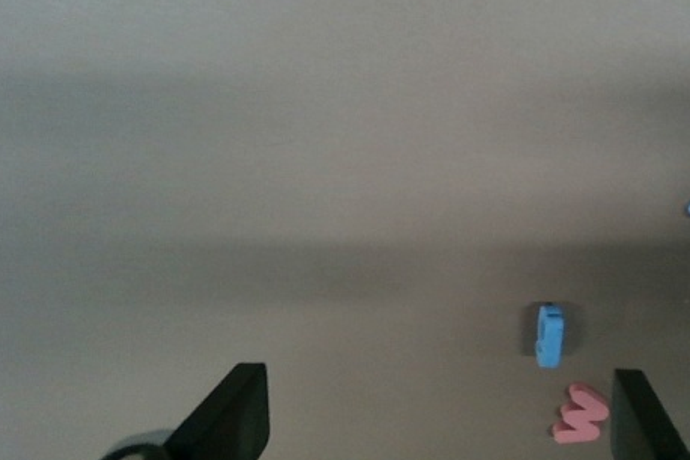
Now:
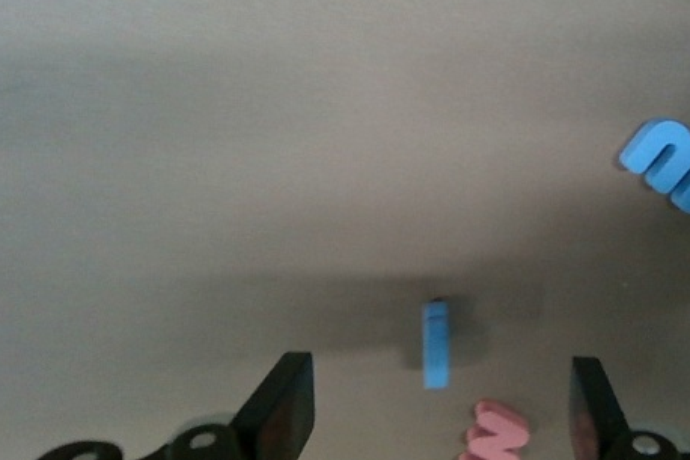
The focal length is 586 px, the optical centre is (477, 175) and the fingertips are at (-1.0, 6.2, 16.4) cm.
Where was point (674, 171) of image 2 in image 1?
out of view
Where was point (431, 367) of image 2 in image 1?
[548, 349]
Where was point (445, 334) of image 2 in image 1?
[560, 327]
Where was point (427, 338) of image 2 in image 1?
[542, 329]
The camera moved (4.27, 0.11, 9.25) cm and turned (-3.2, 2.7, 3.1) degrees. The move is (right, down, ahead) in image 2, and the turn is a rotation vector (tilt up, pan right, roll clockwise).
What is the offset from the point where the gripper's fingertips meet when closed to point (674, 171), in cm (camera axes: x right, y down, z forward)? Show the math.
Same point in image 1: out of view, so can't triangulate
Depth ≈ 21.4 cm
Right of the camera = (x - centre x) × depth / focal length = (674 - 477) × 21.4 / 586 = 7.2 cm
Down from the camera = (y - centre y) × depth / focal length = (171 - 175) × 21.4 / 586 = -0.1 cm
From the fingertips = (right, down, depth) - fingertips = (7.2, -0.1, 21.4) - (-1.0, 6.2, 16.4) = (8.2, -6.3, 5.0) cm
Is that point where the fingertips would close? no
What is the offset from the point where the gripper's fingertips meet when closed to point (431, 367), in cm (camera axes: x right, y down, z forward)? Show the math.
Same point in image 1: (548, 349)
Lens distortion: small
Corrected for the turn = (548, 349) rotated by (3.2, -2.7, -3.1) degrees = (528, 310)
Parallax in x = 528 - 431 = 97 px
Pixels from centre = 528 - 477 = 51 px
Depth = (focal length × move right - pixels from centre × move ahead) / parallax = (586 × 4.27 - 51 × 9.25) / 97 = (2502.22 - 471.75) / 97 = 2030.47 / 97 = 20.9 cm
Right of the camera = (x - centre x) × depth / focal length = (431 - 477) × 20.9 / 586 = -1.6 cm
Down from the camera = (y - centre y) × depth / focal length = (367 - 175) × 20.9 / 586 = 6.8 cm
From the fingertips = (right, down, depth) - fingertips = (-1.6, 6.8, 20.9) - (-1.0, 6.2, 16.4) = (-0.6, 0.6, 4.5) cm
Is that point where the fingertips would close? no
